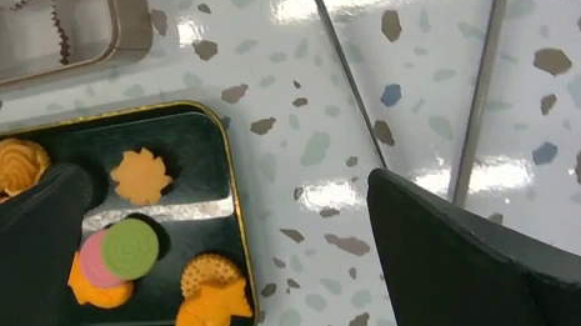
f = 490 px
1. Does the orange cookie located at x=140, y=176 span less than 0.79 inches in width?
No
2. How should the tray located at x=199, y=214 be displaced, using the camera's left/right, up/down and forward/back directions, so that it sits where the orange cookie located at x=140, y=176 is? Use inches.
Left 1.7 inches, up 1.1 inches, back 0.3 inches
